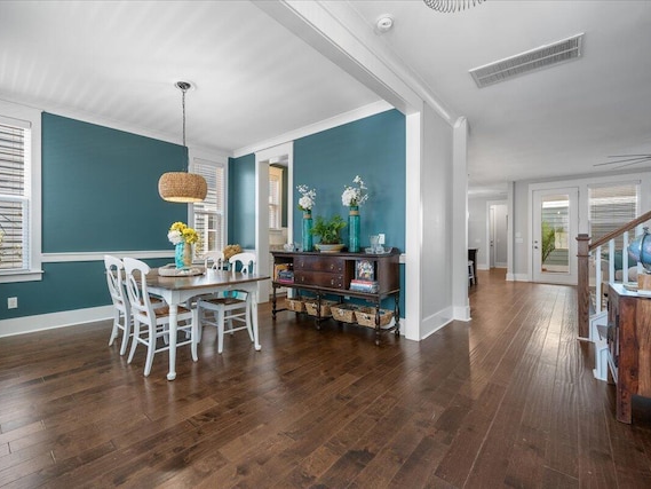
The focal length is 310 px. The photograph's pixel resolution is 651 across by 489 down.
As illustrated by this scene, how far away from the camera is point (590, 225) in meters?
7.62

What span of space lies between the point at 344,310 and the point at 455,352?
1197mm

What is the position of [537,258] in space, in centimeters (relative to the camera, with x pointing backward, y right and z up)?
(-821, 534, -35)

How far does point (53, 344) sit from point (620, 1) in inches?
217

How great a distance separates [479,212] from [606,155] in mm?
4937

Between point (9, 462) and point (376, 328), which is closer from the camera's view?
point (9, 462)

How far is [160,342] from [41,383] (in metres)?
1.01

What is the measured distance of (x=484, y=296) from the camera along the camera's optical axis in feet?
20.1

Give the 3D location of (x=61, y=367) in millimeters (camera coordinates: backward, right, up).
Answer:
(-2545, -2227, -1030)

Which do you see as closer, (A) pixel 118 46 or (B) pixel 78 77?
(A) pixel 118 46

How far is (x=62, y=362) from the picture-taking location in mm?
2639

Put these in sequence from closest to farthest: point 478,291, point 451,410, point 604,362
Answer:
point 451,410 → point 604,362 → point 478,291

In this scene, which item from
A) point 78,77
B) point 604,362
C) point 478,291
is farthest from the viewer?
point 478,291

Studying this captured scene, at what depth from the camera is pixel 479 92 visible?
349 cm

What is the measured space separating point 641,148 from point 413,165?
5.17m

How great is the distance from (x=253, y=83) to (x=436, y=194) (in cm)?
240

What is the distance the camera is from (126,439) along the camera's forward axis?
1.63 metres

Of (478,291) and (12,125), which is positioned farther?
(478,291)

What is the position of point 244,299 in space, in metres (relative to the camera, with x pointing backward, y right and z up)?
(-3.23, -0.85, -0.57)

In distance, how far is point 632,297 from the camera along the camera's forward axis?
6.10 ft

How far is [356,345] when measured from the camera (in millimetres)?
3194

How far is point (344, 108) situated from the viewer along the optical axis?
3.87m

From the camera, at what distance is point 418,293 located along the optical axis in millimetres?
3402
